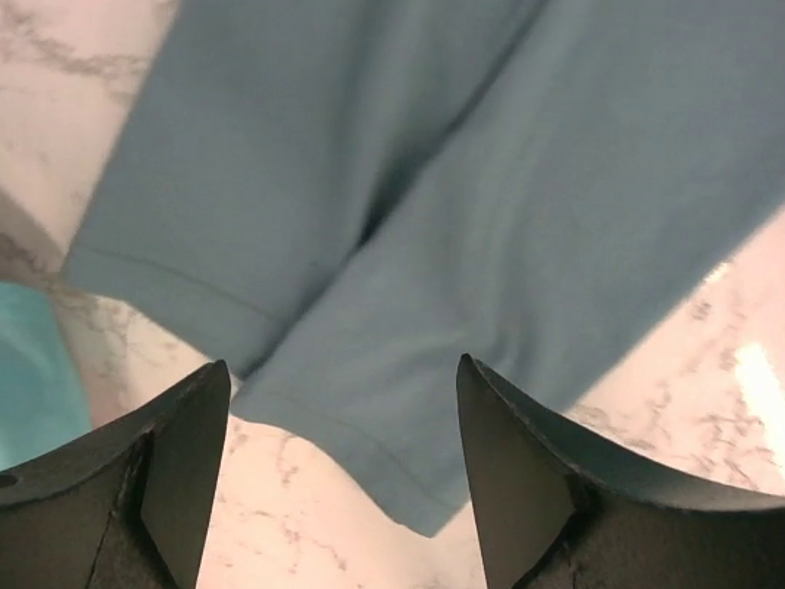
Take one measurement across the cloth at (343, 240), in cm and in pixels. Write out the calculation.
Actual size: about 28.7 cm
Opposite edges: (76, 240), (741, 240)
Size in pixels = 741 - 76 = 665 px
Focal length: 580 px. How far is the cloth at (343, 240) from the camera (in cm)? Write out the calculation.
Distance = focal length * actual size / size in pixels = 580 * 28.7 / 665 = 25.0 cm
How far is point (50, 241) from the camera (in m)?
0.263
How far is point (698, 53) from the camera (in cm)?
20.5
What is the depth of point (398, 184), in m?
0.237
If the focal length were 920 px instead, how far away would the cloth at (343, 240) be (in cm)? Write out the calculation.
Distance = focal length * actual size / size in pixels = 920 * 28.7 / 665 = 39.7 cm
